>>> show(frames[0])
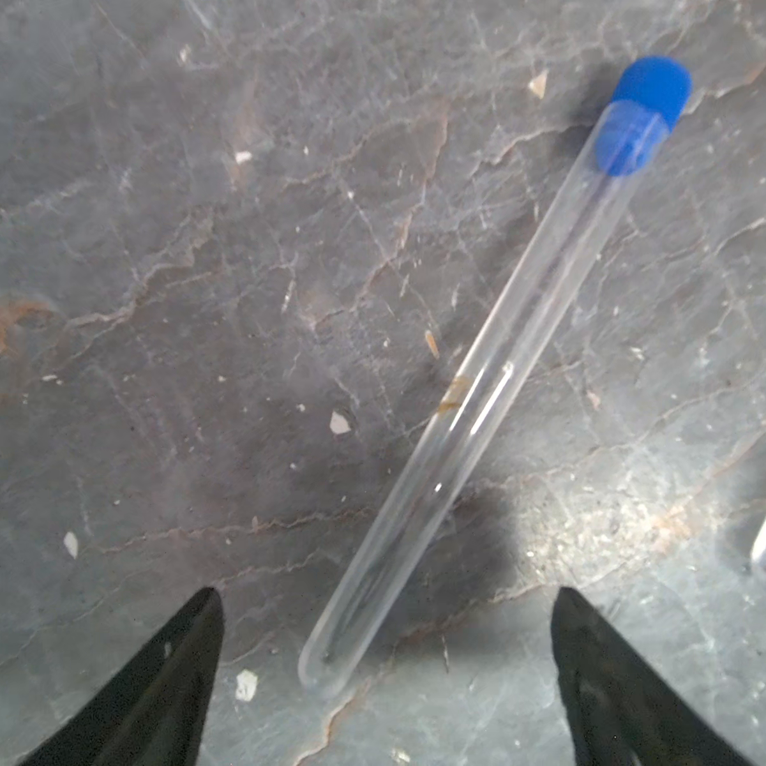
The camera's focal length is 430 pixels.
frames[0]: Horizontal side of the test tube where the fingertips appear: left
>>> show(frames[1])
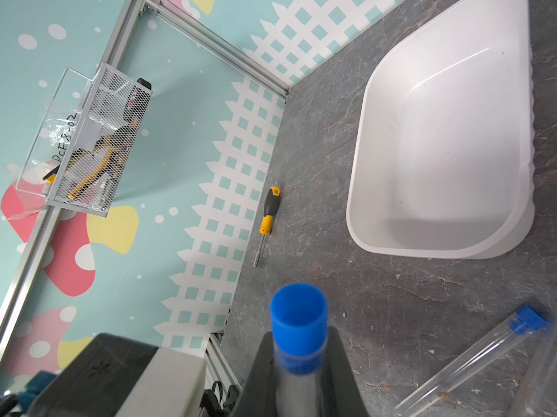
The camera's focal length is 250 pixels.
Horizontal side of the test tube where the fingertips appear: left
